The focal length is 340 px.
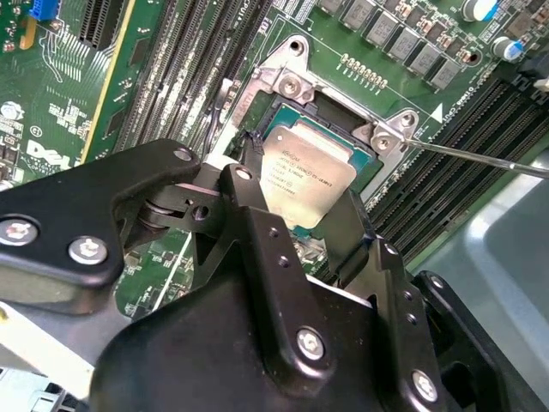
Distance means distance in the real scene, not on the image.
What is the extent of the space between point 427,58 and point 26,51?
0.156 meters

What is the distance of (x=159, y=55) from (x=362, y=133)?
0.289 feet

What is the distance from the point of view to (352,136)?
0.488 ft

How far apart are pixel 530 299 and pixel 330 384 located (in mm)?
113

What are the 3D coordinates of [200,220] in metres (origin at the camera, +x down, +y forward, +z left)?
(0.005, 0.109, 0.023)

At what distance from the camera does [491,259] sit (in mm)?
155

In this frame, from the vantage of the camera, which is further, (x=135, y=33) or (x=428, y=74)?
(x=428, y=74)

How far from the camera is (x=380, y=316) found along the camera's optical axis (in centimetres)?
9.0

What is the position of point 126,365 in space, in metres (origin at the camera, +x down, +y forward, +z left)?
(0.025, 0.052, 0.023)

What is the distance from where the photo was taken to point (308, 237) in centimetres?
17.7

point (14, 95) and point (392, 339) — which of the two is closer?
point (392, 339)

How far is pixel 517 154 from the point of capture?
0.497 feet

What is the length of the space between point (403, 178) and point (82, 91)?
0.482ft

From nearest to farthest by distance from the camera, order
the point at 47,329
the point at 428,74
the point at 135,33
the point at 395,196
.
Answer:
the point at 47,329
the point at 135,33
the point at 428,74
the point at 395,196

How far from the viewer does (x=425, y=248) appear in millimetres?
181

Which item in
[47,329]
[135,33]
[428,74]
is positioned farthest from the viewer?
[428,74]

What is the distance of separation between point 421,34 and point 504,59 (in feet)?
0.111

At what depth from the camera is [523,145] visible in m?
0.149

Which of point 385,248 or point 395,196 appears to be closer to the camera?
point 385,248

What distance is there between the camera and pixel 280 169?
15.3 cm

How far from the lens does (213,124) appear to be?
0.480 ft

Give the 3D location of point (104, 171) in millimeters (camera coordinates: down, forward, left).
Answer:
(-8, 85, 42)
